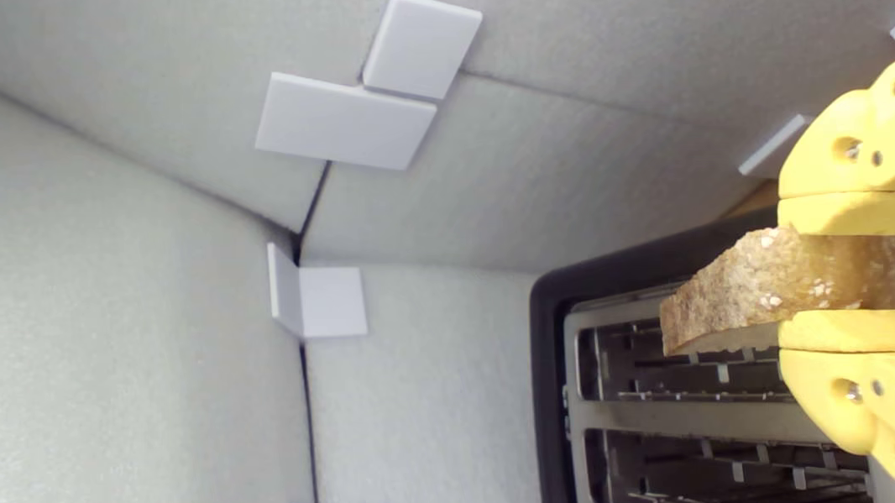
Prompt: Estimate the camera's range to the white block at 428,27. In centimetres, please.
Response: I'd say 41.2 centimetres.

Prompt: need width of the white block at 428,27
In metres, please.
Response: 0.062 metres wide.

